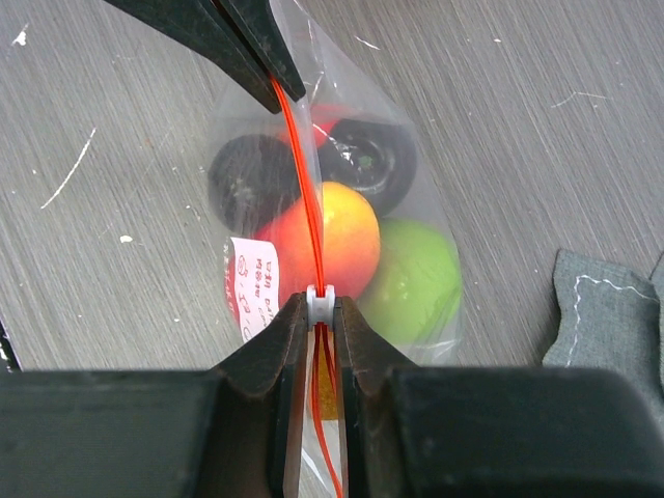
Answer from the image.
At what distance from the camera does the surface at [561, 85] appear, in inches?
I'd estimate 14.9 in.

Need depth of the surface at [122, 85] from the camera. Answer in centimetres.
That's 34.4 cm.

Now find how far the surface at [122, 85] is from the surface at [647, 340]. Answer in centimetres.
approx 50.7 cm

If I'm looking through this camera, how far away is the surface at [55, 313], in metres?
Roughly 0.331 m.

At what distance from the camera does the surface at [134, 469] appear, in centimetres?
Looks like 3.0 cm.

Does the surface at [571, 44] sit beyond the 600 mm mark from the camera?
no

